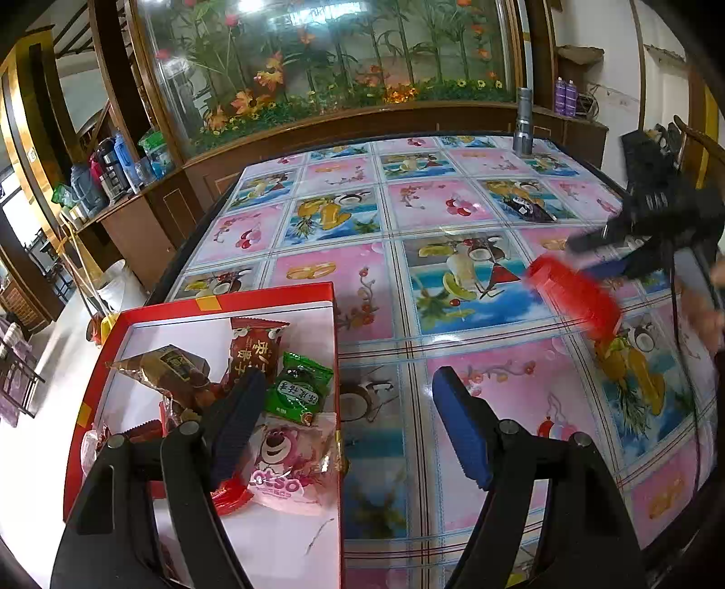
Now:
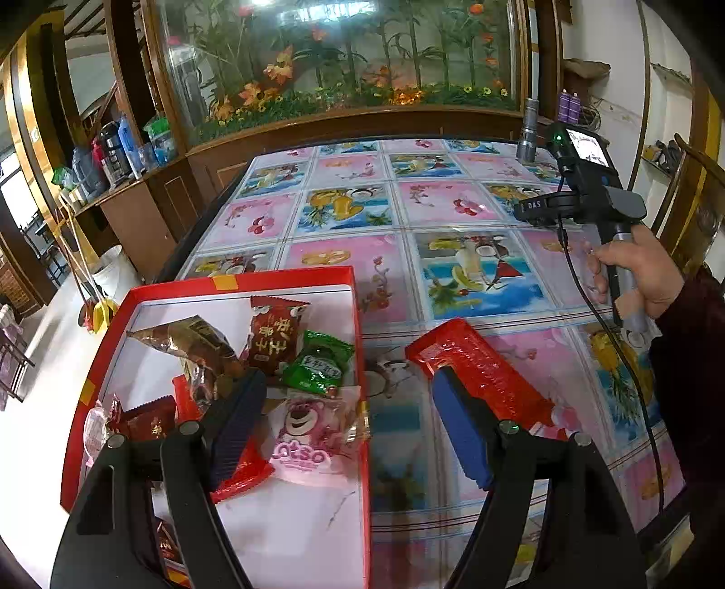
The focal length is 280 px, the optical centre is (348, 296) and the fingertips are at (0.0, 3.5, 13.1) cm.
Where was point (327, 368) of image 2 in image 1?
[304, 393]
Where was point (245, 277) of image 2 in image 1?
[227, 298]
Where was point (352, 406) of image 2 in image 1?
[330, 432]
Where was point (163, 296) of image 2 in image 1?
[153, 319]
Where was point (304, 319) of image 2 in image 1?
[285, 340]
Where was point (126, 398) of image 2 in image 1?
[120, 420]
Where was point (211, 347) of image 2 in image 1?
[180, 379]
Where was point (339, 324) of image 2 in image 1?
[319, 344]
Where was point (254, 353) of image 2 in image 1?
[234, 377]
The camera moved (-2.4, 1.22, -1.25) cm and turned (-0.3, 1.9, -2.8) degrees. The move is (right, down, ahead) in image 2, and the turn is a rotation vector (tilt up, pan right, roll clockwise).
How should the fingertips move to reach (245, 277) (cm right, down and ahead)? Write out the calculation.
Match in image 1: (227, 298)
Lens distortion: too large to triangulate
Estimated depth ≈ 25.3 cm
Right of the camera ≈ -9.7 cm
Down from the camera ≈ -1.8 cm
Offset = (right, down, depth) − fingertips = (-9.7, -1.8, 25.3) − (0.0, 3.5, 13.1) = (-9.7, -5.3, 12.2) cm
Between the fingers? no
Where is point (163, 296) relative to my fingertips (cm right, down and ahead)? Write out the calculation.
Match in image 1: (153, 319)
Lens distortion: too large to triangulate
Estimated depth ≈ 26.7 cm
Right of the camera ≈ -21.0 cm
Down from the camera ≈ 0.0 cm
Offset = (right, down, depth) − fingertips = (-21.0, 0.0, 26.7) − (0.0, 3.5, 13.1) = (-21.0, -3.5, 13.6) cm
Between the fingers? no
